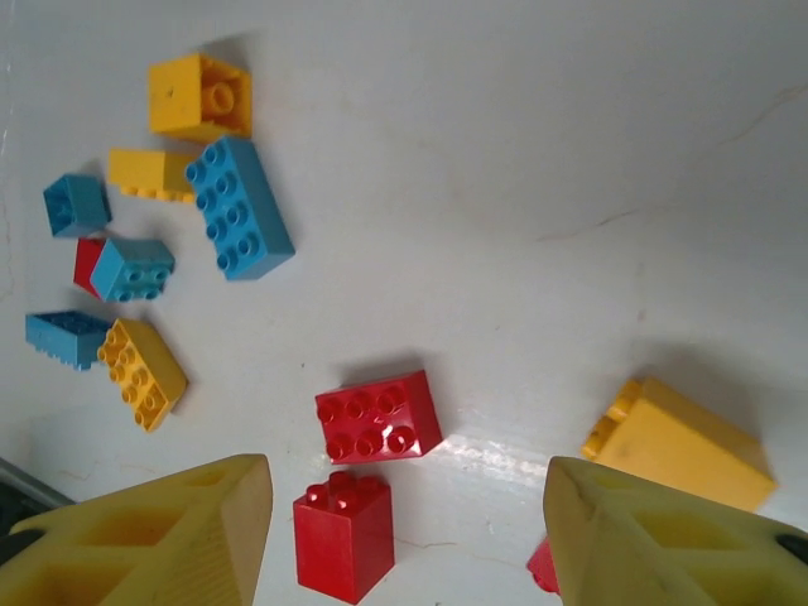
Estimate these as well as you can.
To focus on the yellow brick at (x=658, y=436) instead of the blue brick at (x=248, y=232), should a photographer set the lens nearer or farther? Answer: nearer
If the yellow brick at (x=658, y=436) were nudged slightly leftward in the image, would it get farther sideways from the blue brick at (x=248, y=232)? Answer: no
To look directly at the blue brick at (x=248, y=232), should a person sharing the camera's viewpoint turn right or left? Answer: left
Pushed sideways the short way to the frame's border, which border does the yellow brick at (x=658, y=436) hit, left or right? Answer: right
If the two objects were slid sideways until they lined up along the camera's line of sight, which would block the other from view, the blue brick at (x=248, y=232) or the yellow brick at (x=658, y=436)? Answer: the yellow brick
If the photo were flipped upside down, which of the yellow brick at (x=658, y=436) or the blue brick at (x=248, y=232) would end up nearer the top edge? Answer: the yellow brick
